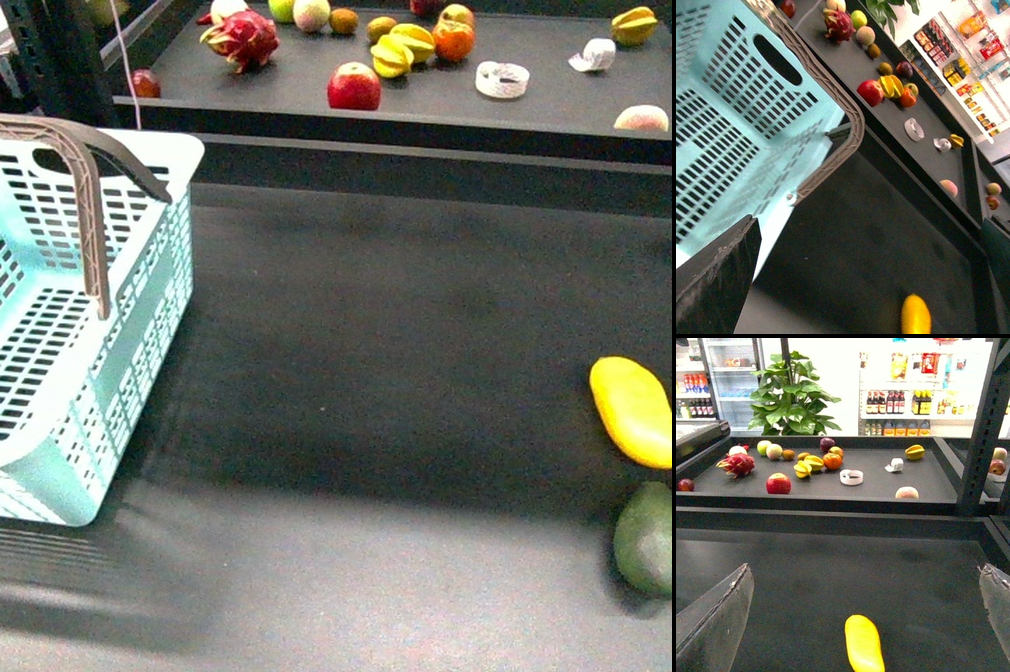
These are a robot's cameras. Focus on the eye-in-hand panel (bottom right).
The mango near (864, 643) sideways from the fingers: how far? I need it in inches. Right: 1.5in.
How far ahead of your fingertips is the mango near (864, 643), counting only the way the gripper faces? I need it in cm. 22.7cm.
